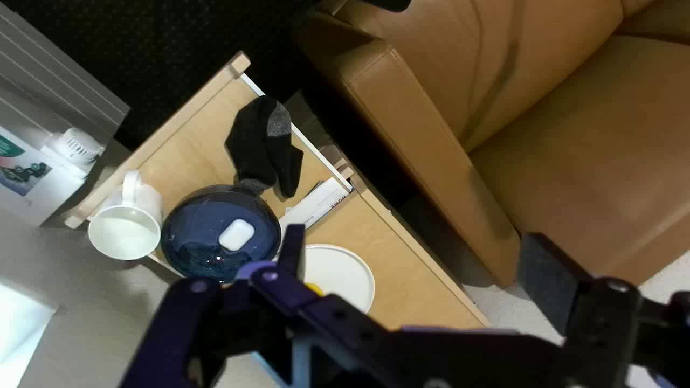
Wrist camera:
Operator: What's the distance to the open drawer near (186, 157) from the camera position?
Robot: It's 63.4 cm away.
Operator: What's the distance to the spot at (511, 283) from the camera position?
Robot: It's 93.5 cm away.
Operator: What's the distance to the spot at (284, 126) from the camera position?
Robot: It's 62.8 cm away.
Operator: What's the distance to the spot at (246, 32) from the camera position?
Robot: It's 120.4 cm away.
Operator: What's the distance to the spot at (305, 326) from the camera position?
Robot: It's 9.0 cm away.
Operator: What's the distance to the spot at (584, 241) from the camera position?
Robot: It's 81.2 cm away.
